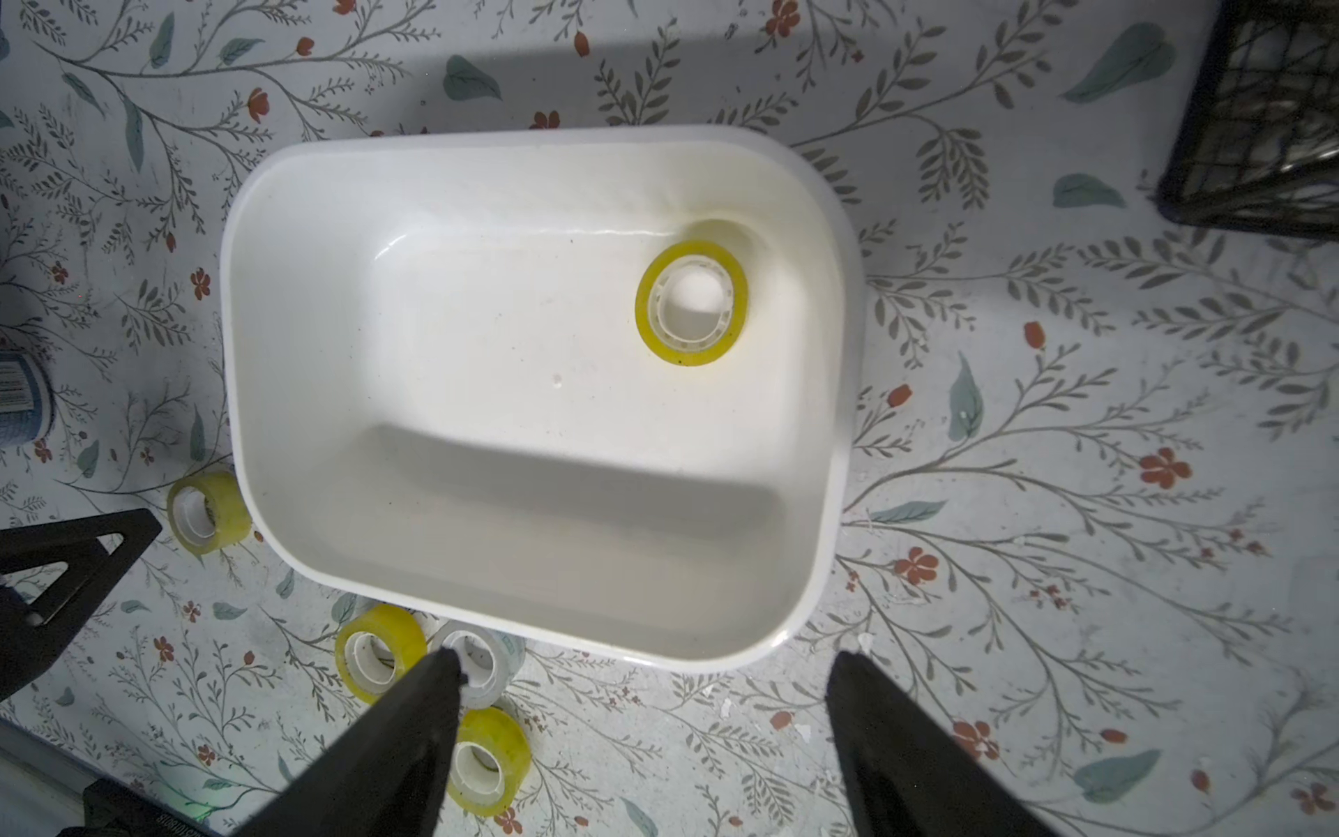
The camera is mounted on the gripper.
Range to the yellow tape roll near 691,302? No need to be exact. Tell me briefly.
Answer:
It's 8 inches away.
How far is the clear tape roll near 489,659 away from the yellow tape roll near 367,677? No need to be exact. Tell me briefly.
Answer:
Looks like 3 inches.
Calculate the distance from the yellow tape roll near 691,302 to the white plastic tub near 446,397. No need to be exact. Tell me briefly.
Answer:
They're about 5 inches apart.
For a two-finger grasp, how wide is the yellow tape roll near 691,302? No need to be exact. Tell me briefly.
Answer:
Just about 2 inches.
